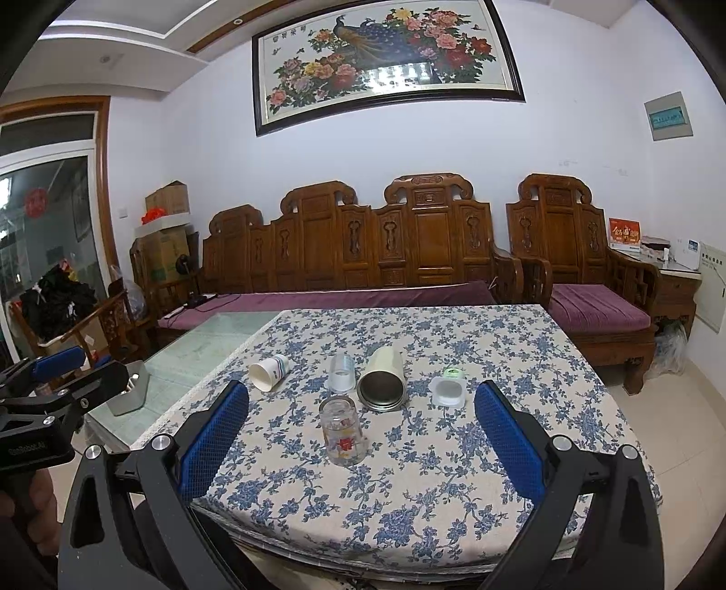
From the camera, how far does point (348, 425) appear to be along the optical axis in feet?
1.214

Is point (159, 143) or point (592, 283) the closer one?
point (592, 283)

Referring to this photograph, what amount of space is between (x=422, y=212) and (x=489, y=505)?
4.938 feet

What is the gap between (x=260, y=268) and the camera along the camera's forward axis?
6.127 feet

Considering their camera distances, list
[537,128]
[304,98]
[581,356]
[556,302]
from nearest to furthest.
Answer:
[581,356], [556,302], [537,128], [304,98]

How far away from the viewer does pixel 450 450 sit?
1.275ft

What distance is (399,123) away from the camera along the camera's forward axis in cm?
141.9

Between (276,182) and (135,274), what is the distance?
1.395m

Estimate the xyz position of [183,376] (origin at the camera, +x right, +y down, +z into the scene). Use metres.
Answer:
(-0.524, 0.208, 0.684)

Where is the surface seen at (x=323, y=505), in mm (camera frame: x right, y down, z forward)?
(-53, 280, 318)

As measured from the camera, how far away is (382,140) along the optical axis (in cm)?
148.2

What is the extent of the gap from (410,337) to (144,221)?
7.502 ft

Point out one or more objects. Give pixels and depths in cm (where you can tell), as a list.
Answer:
- grey utensil holder [131,385]
- cream metal tumbler [382,379]: 51.8 cm
- floral tablecloth [431,477]: 34.6 cm
- frosted plastic cup [341,371]: 56.6 cm
- white paper cup [268,371]: 58.5 cm
- small white cup [449,388]: 48.4 cm

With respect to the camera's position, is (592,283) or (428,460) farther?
(592,283)

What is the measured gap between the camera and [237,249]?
1.905 m

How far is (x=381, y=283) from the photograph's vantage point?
164.6cm

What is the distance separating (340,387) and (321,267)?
1.253 metres

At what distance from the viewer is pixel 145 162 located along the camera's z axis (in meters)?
1.759
